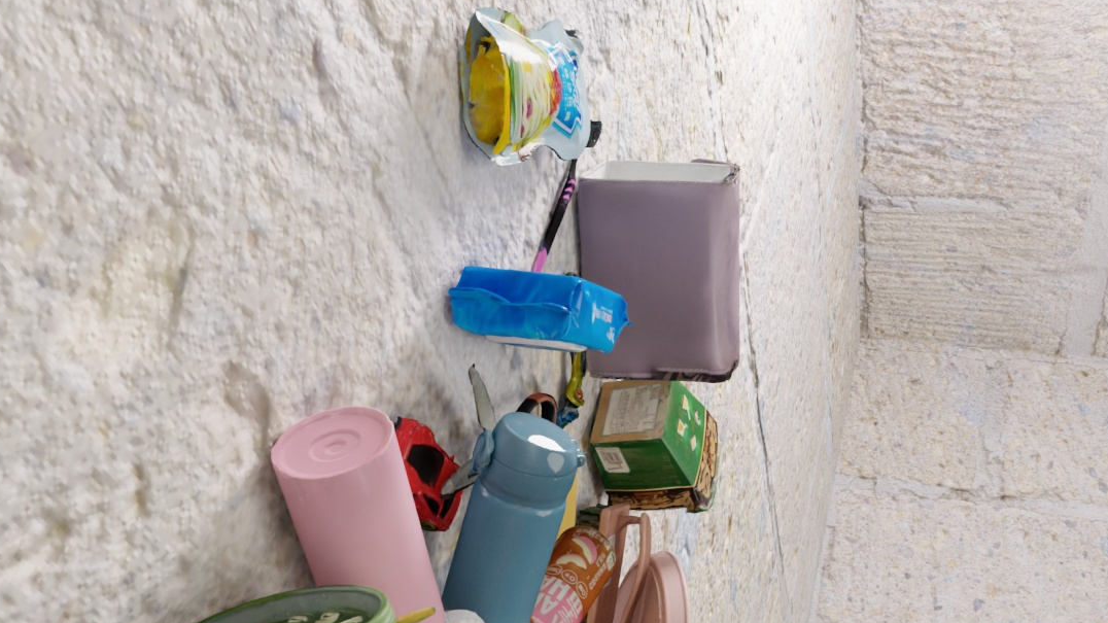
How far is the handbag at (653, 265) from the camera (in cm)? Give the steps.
Opposite edges: (657, 162), (657, 379)
Physical size across the line of sight ≈ 20.2 cm
Size in pixels = 379 − 162 = 217 px
Focal length ≈ 940 px
Depth = focal length × physical size ÷ size in pixels = 940 × 20.2 ÷ 217 = 87.5 cm
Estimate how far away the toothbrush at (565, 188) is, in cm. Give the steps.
Opposite edges: (597, 121), (532, 270)
Physical size across the line of sight ≈ 14.0 cm
Size in pixels = √((597 − 532)² + (270 − 121)²) = 163 px
Depth = focal length × physical size ÷ size in pixels = 940 × 14.0 ÷ 163 = 80.7 cm
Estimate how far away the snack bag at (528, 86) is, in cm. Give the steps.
Opposite edges: (501, 8), (501, 165)
Physical size across the line of sight ≈ 12.0 cm
Size in pixels = 165 − 8 = 157 px
Depth = focal length × physical size ÷ size in pixels = 940 × 12.0 ÷ 157 = 71.8 cm
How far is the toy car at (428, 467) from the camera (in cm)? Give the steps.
Opposite edges: (412, 418), (443, 531)
Physical size across the line of sight ≈ 7.8 cm
Size in pixels = √((443 − 412)² + (531 − 418)²) = 117 px
Depth = focal length × physical size ÷ size in pixels = 940 × 7.8 ÷ 117 = 62.7 cm
